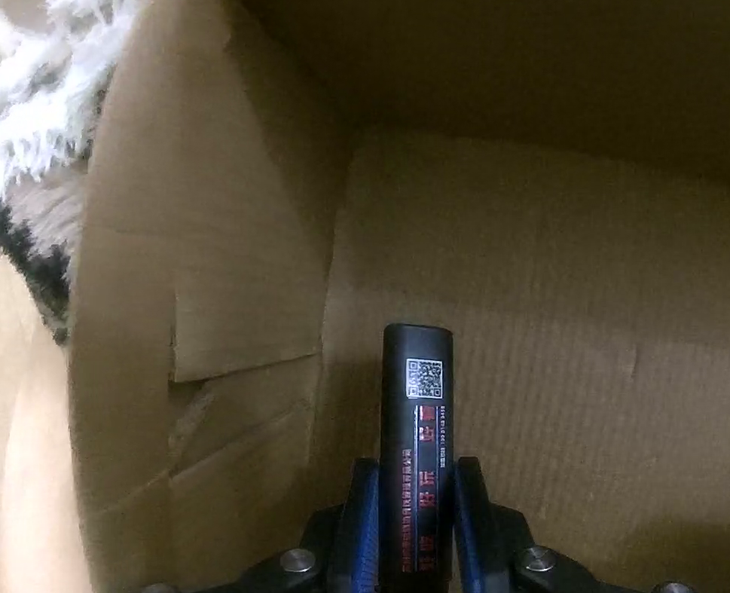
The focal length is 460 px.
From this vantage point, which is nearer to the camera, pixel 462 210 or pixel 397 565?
pixel 397 565

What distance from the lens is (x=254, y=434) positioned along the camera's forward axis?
4.61 inches

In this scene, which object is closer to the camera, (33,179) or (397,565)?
(397,565)

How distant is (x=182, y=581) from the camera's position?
0.083 meters

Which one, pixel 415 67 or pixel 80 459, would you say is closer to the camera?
pixel 80 459

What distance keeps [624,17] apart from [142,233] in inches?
3.59

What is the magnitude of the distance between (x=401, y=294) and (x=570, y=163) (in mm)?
73

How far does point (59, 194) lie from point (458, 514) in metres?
0.173

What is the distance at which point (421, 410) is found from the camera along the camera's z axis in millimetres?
112

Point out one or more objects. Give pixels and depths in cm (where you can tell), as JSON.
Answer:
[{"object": "large open cardboard box", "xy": [572, 86], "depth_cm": 9.6}, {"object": "wooden floor", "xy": [22, 440], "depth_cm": 20.6}, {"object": "black oblong case", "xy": [419, 432], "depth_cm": 11.1}, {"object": "white shaggy rug", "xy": [44, 101]}]

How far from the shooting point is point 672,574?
121 mm

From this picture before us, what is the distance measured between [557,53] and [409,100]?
50mm

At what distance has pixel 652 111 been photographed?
0.095 meters

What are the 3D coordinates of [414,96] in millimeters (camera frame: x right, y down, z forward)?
(13, -57, 122)

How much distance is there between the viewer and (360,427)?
154 mm

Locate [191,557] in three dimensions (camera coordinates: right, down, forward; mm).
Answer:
(-41, 57, 87)

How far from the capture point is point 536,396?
14.1 centimetres

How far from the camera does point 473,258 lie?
14.8 cm
